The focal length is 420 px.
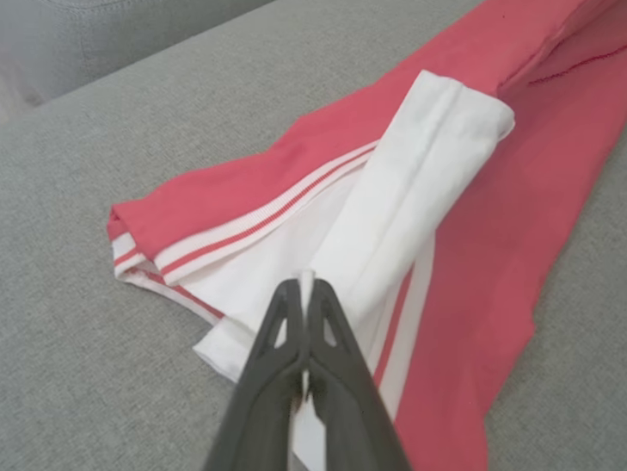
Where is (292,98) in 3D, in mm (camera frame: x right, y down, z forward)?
(-13, -86, 268)

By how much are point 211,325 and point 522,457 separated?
0.138 m

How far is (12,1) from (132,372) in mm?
524

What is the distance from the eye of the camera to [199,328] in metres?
0.183

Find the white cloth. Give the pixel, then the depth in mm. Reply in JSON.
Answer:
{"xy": [406, 184], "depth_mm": 150}

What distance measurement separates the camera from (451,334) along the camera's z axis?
0.568 ft

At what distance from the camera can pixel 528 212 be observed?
20.9 centimetres

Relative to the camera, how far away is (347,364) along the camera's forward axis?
77 millimetres

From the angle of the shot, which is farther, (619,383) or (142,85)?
(142,85)

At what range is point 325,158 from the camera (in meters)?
0.203

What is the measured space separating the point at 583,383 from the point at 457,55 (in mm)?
187

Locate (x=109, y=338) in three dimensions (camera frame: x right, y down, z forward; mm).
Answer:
(-89, 45, 179)

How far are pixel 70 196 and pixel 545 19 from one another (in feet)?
0.945

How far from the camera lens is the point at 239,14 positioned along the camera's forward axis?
0.501 m

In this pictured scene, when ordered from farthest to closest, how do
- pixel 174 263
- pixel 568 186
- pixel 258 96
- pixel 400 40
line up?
pixel 400 40 > pixel 258 96 > pixel 568 186 > pixel 174 263

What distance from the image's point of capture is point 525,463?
0.159 metres

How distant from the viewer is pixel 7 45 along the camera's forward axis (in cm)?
58.9

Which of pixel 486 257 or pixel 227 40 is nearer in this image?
pixel 486 257
